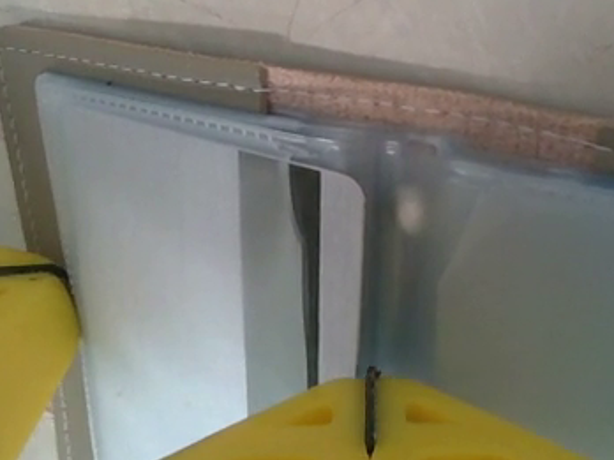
What's the depth of the spot at pixel (48, 41) in this frame? Round it. Answer: 5 inches or so.
What's the depth of the spot at pixel (7, 18) in this frame? Round it. Answer: 5 inches or so.
What's the depth of the spot at pixel (329, 450) in this frame? Round it. Answer: 3 inches or so.
What's the depth of the spot at pixel (172, 295) in this frame? Round it. Answer: 5 inches or so.
What's the depth of the spot at pixel (464, 168) in this frame? Round it. Answer: 3 inches or so.
